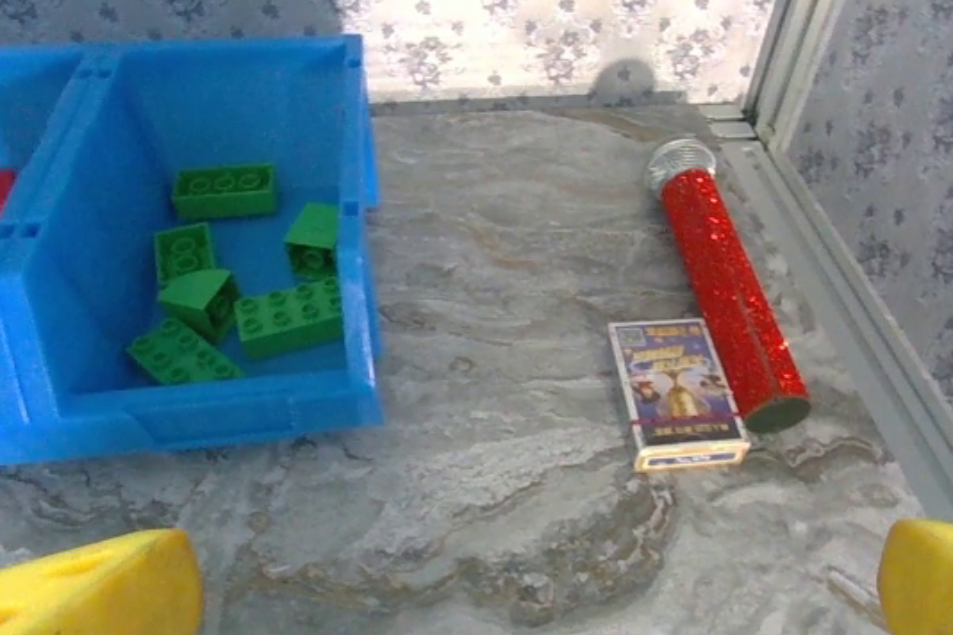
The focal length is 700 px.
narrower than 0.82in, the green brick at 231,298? nope
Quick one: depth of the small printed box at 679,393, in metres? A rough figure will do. approximately 0.38m
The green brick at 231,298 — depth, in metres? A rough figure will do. approximately 0.41m
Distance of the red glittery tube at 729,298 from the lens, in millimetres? approximately 411mm
